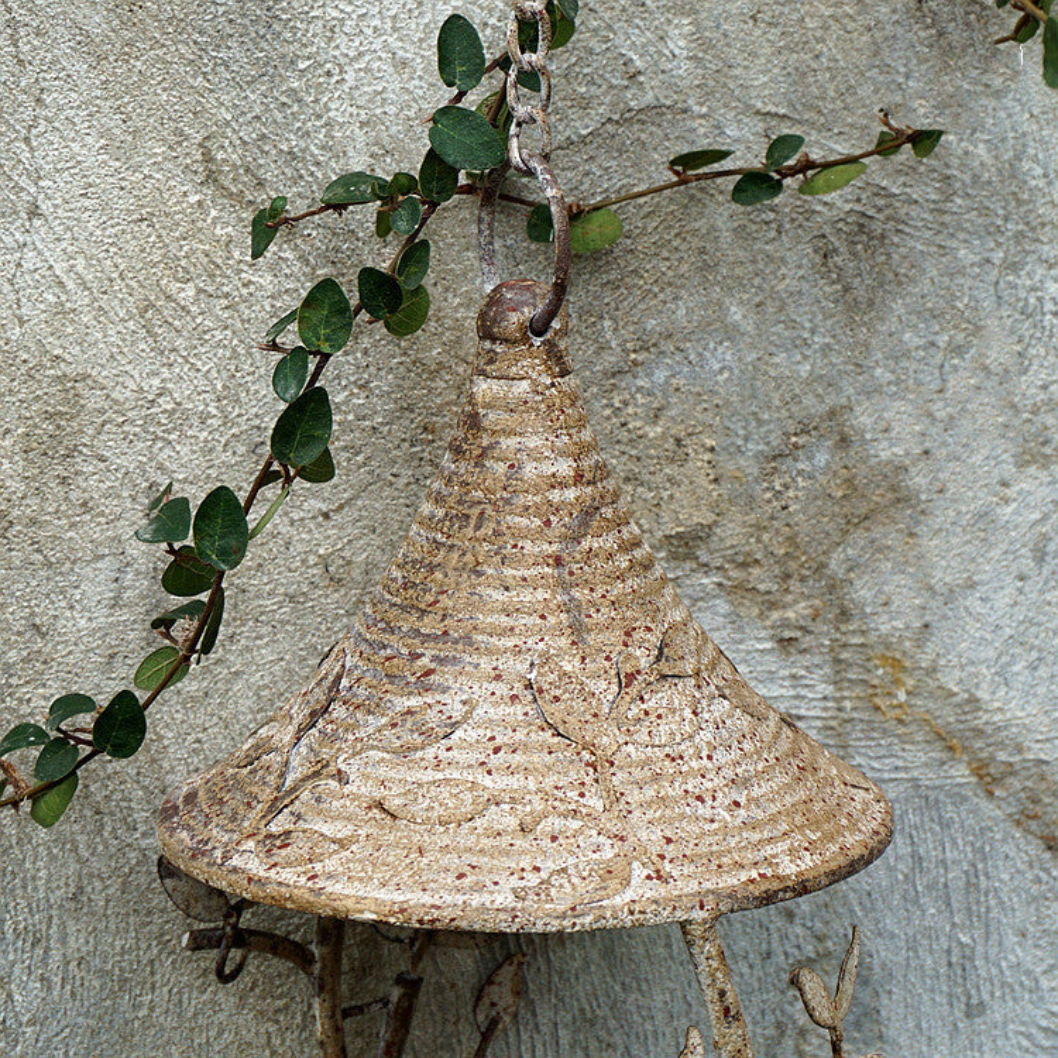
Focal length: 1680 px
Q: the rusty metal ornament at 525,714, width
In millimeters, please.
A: Something like 180 millimeters.
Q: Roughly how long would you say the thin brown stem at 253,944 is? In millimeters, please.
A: About 40 millimeters.
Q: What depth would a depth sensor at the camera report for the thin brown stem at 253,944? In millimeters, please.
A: It's about 507 millimeters away.
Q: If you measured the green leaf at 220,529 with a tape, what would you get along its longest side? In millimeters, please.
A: It measures roughly 23 millimeters.
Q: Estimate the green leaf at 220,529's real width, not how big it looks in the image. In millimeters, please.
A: Around 15 millimeters, I'd say.
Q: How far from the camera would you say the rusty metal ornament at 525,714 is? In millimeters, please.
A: I'd say 429 millimeters.
